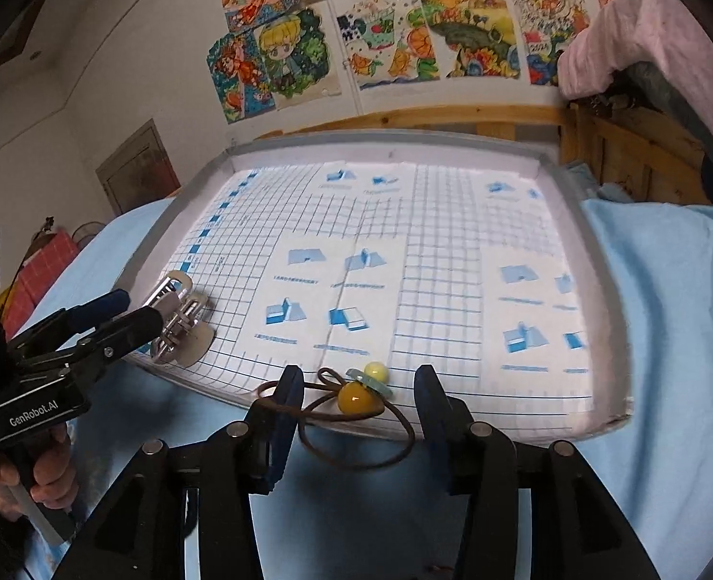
How much more distant than the point at (127, 442) is the point at (279, 65) (millimetres)? Answer: 638mm
Is it the point at (216, 300) or the point at (390, 498) that's closer to the camera? Answer: the point at (390, 498)
How far does the point at (211, 158) lie from the point of view of this shot (millimetres)? Answer: 1117mm
What distance is there between the point at (390, 498) and the point at (127, 442) (millimetres)? Answer: 183mm
Estimate depth: the point at (530, 391). (Unit: millimetres) Answer: 129mm
Roughly how far is the point at (279, 65) from the point at (530, 391) in the actual scene (millimetres)? Answer: 1117mm
